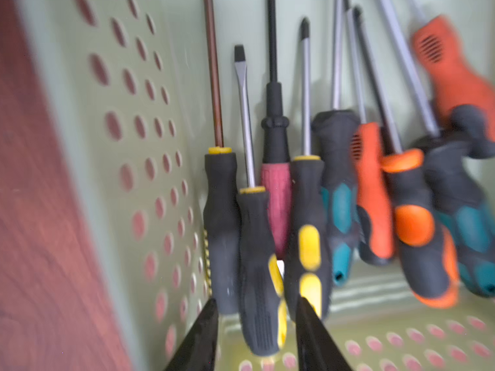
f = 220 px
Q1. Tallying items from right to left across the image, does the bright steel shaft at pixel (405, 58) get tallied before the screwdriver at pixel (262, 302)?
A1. yes

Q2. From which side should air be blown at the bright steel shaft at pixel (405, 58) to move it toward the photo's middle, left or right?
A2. right

